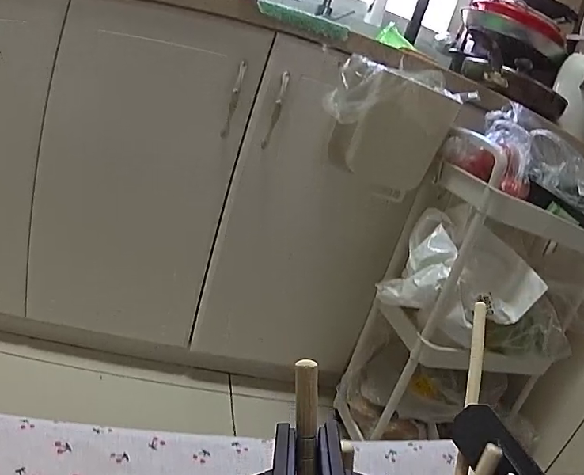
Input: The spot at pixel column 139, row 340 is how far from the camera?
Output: 39.7 in.
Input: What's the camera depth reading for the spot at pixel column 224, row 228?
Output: 36.7 in.
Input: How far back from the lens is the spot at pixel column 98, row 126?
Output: 32.3 in.
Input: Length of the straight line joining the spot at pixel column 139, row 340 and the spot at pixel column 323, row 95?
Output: 24.8 in.
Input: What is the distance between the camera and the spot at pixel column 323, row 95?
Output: 33.4 in.
